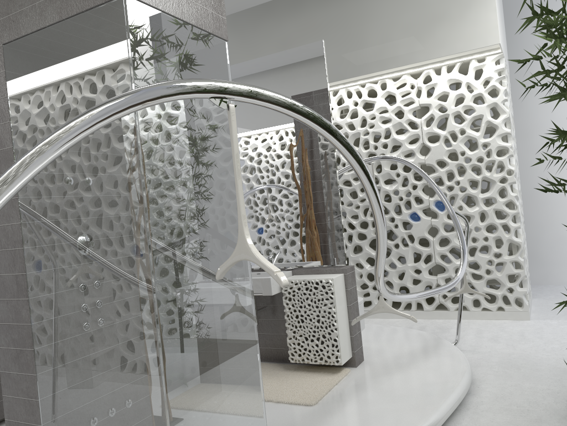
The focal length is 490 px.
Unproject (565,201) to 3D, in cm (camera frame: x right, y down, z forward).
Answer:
(426, -17, 742)

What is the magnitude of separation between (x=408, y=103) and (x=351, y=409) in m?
4.36

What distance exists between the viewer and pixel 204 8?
2.67 metres

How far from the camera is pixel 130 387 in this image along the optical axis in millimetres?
2254

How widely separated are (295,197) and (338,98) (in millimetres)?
2660

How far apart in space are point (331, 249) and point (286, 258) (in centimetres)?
47

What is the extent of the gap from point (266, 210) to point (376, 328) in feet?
6.34

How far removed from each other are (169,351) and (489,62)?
518cm

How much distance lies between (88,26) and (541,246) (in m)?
7.37

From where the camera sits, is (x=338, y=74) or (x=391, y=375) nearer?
(x=391, y=375)

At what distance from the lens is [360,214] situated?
658cm

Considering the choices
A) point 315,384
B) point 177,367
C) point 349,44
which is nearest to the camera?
point 177,367

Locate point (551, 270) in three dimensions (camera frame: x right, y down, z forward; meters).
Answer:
(4.12, 0.89, 7.56)

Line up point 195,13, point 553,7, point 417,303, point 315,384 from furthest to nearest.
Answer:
point 553,7, point 417,303, point 315,384, point 195,13

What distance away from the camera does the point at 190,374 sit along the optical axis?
7.58 feet

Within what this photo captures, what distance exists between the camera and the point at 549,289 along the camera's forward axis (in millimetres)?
7240

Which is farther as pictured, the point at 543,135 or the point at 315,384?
the point at 543,135

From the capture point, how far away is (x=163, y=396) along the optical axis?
2.17 metres

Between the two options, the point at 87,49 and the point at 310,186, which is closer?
the point at 87,49

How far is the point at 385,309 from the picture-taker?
3142 millimetres

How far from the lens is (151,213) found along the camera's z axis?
218 centimetres

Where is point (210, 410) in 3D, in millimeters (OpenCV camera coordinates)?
(-360, 970, 2412)

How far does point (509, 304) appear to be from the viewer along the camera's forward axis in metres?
6.15
